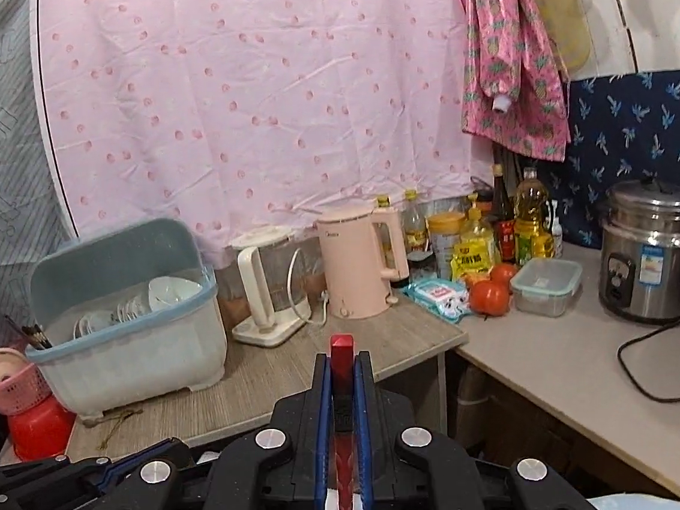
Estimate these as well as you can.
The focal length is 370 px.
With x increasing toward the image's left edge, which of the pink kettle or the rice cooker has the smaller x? The rice cooker
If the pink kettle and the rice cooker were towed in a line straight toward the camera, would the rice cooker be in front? Yes
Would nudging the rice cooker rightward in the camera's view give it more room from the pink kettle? Yes
